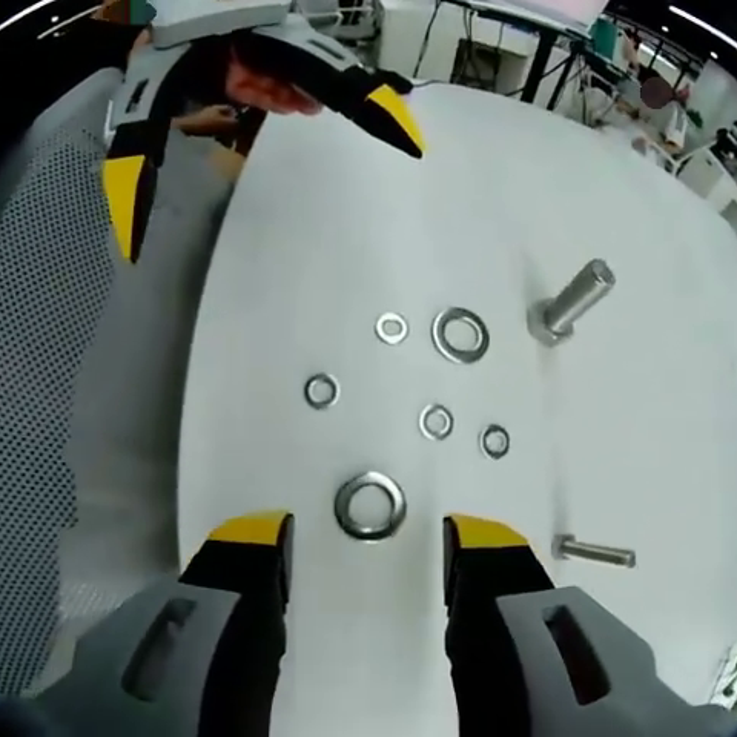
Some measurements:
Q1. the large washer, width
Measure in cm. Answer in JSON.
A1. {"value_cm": 3.7}

